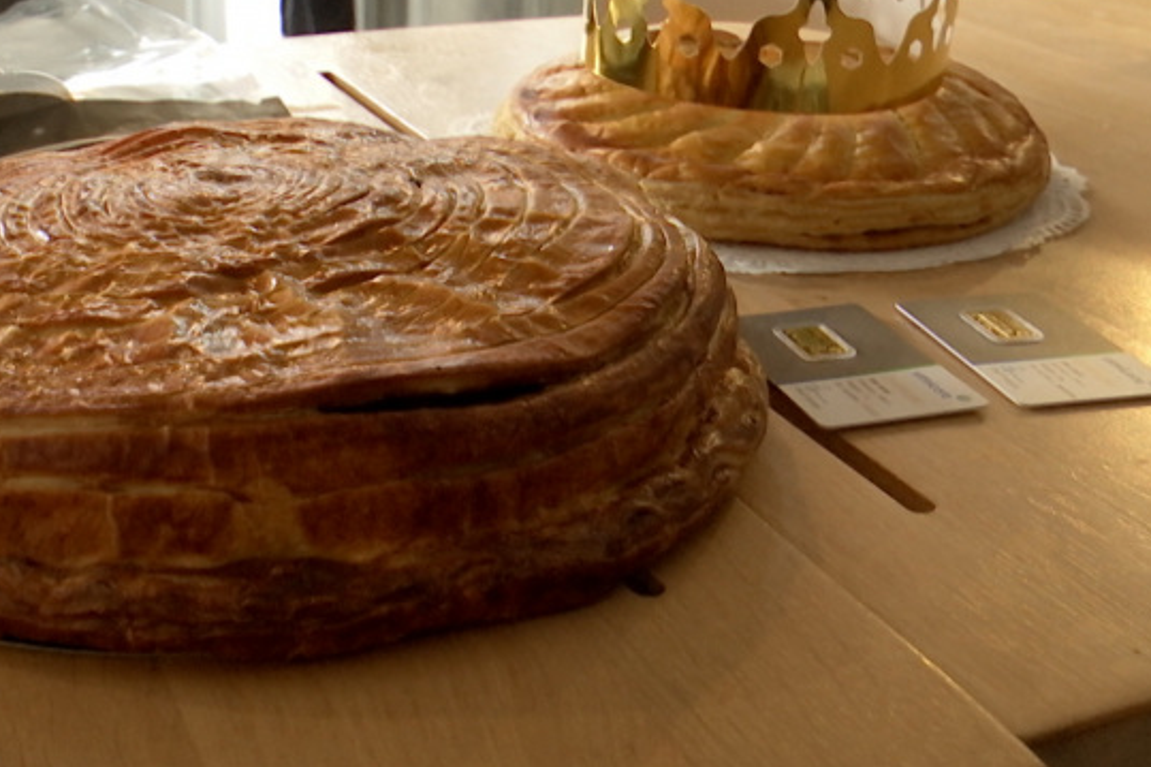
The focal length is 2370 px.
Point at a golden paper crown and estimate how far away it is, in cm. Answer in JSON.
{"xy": [774, 20], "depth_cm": 98.3}
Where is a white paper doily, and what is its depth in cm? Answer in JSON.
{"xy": [991, 244], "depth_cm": 95.5}
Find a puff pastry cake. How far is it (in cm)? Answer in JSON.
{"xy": [244, 394], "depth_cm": 68.1}
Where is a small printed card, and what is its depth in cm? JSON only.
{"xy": [1036, 351], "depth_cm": 84.7}
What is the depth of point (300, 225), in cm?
77.4
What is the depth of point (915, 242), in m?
0.947
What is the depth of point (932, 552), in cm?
72.7
